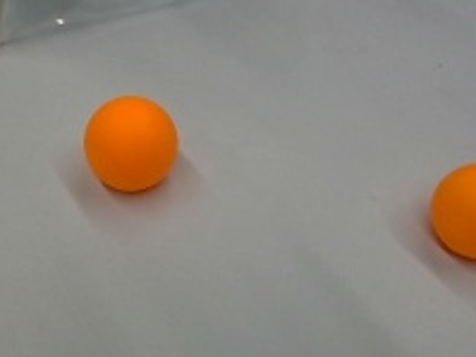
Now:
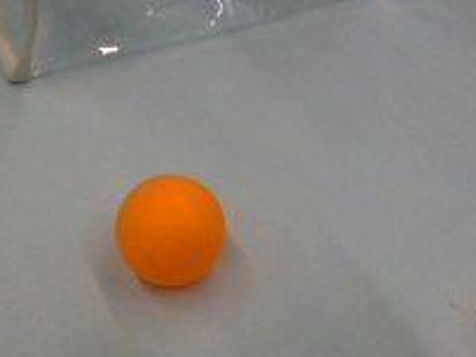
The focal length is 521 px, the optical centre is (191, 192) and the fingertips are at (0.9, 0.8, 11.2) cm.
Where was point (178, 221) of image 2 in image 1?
[139, 133]
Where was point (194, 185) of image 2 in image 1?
[152, 105]
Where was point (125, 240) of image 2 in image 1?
[93, 151]
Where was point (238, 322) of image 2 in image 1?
[192, 217]
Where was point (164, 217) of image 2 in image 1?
[128, 130]
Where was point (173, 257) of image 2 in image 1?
[134, 160]
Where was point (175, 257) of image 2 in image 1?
[136, 160]
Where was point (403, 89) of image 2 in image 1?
[328, 44]
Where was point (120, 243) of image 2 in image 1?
[88, 153]
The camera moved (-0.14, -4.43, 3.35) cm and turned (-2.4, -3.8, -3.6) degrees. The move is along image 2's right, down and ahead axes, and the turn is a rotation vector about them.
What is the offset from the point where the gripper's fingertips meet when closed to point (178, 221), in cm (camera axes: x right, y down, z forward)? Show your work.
In image 1: (139, 133)
Lens distortion: small
With the camera's turn undone = (139, 133) rotated by (2.4, 3.8, 3.6) degrees = (178, 109)
Disparity in y = 109 - 221 = -112 px
Pixels from centre = 109 - 192 = -83 px
Depth = (focal length · move down - pixels from centre · move ahead) / disparity = (521 · (-4.43) - (-83) · 3.35) / (-112) = (-2308.03 - (-278.05)) / (-112) = -2029.98 / (-112) = 18.1 cm
Right of the camera = (x - centre x) · depth / focal length = (178 - 191) · 18.1 / 521 = -0.5 cm
Down from the camera = (y - centre y) · depth / focal length = (221 - 192) · 18.1 / 521 = 1.0 cm
From the fingertips = (right, down, depth) - fingertips = (-0.5, 1.0, 18.1) - (0.9, 0.8, 11.2) = (-1.4, 0.2, 6.9) cm
Is that point where the fingertips would close? no
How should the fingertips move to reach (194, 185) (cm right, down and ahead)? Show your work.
In image 1: (152, 105)
Lens distortion: small
With the camera's turn undone = (152, 105) rotated by (2.4, 3.8, 3.6) degrees = (193, 81)
Disparity in y = 81 - 185 = -104 px
Pixels from centre = 81 - 192 = -111 px
Depth = (focal length · move down - pixels from centre · move ahead) / disparity = (521 · (-4.43) - (-111) · 3.35) / (-104) = (-2308.03 - (-371.85)) / (-104) = -1936.18 / (-104) = 18.6 cm
Right of the camera = (x - centre x) · depth / focal length = (194 - 191) · 18.6 / 521 = 0.1 cm
Down from the camera = (y - centre y) · depth / focal length = (185 - 192) · 18.6 / 521 = -0.2 cm
From the fingertips = (right, down, depth) - fingertips = (0.1, -0.2, 18.6) - (0.9, 0.8, 11.2) = (-0.8, -1.0, 7.4) cm
Is that point where the fingertips would close? no
